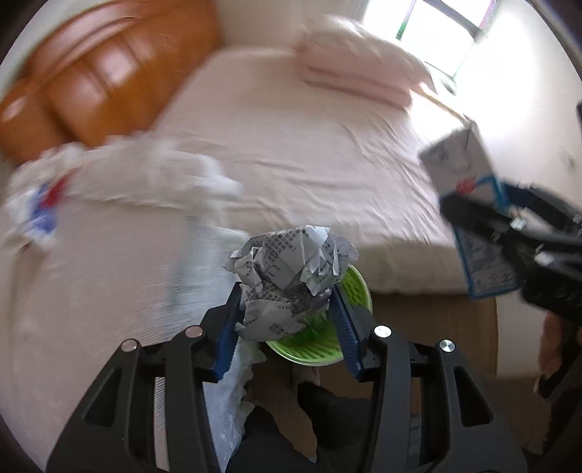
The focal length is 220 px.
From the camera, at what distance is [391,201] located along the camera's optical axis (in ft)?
2.221

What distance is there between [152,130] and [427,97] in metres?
1.801

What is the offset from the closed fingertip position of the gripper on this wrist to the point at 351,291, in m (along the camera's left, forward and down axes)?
(-0.165, 0.420, 0.106)

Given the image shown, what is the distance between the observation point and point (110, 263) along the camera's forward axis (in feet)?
0.595

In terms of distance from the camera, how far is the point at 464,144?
8.3 cm

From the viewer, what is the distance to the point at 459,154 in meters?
0.087

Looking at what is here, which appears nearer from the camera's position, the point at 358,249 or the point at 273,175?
the point at 358,249

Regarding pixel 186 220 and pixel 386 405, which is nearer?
pixel 386 405

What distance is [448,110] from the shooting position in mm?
1247

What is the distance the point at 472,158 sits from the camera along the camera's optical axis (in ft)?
0.271

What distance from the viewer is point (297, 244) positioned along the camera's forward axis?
104mm

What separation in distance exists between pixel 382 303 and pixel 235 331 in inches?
41.29

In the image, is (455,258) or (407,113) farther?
(407,113)

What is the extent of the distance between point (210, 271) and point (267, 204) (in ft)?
1.218

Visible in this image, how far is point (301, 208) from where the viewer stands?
0.608 m

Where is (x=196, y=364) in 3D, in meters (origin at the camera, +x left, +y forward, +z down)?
(0.031, 0.063, 0.043)

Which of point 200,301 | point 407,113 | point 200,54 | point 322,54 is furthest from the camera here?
point 407,113

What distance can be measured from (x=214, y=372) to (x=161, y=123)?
918mm

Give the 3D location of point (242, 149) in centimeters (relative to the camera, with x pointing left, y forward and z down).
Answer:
(14.4, 67.4, -28.2)

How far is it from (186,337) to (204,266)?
17.4 cm

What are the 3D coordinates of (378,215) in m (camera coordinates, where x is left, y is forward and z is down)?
(-0.274, 0.637, -0.066)

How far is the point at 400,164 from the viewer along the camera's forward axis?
2.542 feet

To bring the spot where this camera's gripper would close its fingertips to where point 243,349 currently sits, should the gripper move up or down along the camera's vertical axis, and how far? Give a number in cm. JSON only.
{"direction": "down", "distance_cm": 23.0}

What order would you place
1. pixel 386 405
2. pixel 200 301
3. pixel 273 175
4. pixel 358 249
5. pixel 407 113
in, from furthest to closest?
pixel 407 113 > pixel 273 175 > pixel 358 249 > pixel 200 301 > pixel 386 405

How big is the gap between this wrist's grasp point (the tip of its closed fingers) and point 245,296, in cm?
3.2

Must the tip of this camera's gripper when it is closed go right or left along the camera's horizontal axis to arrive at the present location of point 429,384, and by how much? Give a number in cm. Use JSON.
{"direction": "right", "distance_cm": 5.1}

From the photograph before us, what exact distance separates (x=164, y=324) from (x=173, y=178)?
156 millimetres
